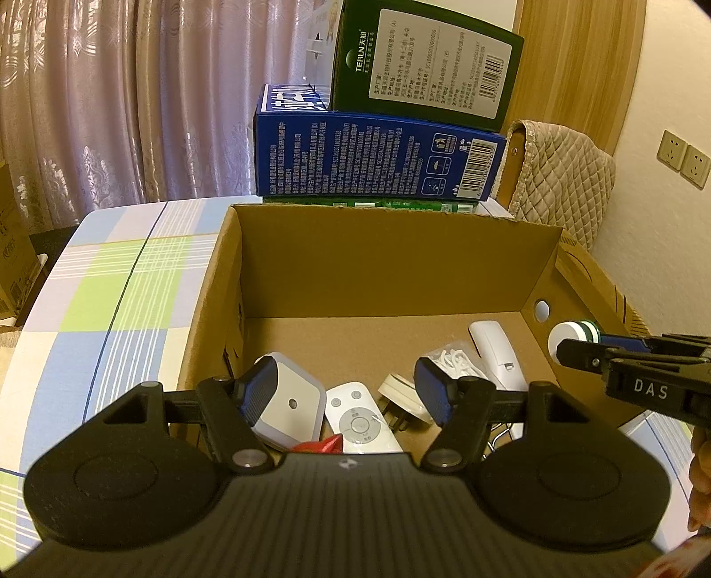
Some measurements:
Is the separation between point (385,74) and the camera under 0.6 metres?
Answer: Yes.
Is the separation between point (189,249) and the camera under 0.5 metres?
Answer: Yes.
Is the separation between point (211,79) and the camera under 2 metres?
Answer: Yes.
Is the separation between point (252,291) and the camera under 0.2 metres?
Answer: No.
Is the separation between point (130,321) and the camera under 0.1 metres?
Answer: No.
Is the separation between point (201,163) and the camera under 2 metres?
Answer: Yes.
